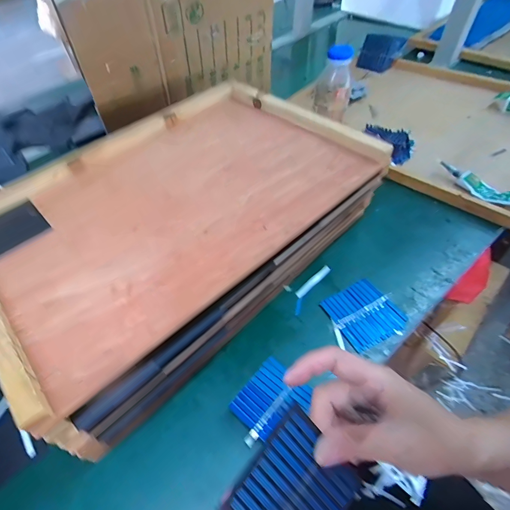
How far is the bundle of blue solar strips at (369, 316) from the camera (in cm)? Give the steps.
Opposite edges: (347, 287), (387, 340)
Real size ≈ 8.1 cm
Apparent size = √((387 - 347)² + (340 - 287)²) = 66 px
Focal length ≈ 320 px
Depth = focal length · real size / apparent size = 320 · 8.1 / 66 = 39.3 cm
